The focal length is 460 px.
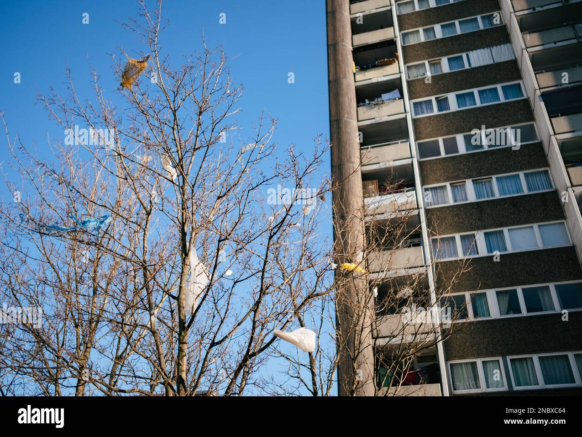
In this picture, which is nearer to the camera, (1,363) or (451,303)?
(1,363)

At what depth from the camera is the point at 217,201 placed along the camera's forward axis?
7596mm

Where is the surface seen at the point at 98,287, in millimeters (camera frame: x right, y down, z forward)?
(-3161, 1137, 7622)

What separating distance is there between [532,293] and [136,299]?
14.0 m

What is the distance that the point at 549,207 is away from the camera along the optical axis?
701 inches

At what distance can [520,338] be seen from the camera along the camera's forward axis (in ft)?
51.0

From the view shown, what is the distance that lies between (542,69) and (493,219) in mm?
8595

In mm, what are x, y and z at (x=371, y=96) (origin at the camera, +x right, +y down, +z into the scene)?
(4234, -6400, 24275)

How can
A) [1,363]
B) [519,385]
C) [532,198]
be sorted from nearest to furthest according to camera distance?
[1,363]
[519,385]
[532,198]

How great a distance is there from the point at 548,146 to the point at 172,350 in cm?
1668

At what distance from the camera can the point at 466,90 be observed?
2182 centimetres

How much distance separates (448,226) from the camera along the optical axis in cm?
1865

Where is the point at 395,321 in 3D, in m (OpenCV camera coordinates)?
(3.85, 3.78, 16.99)

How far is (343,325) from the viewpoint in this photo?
10967mm

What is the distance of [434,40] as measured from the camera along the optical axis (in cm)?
2407

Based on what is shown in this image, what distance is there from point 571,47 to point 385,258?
14332mm

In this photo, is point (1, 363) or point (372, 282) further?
point (372, 282)

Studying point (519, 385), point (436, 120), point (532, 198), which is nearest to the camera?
point (519, 385)

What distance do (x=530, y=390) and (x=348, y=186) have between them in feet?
30.9

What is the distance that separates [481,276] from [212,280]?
518 inches

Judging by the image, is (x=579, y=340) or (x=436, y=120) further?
(x=436, y=120)

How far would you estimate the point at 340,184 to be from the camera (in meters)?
8.25
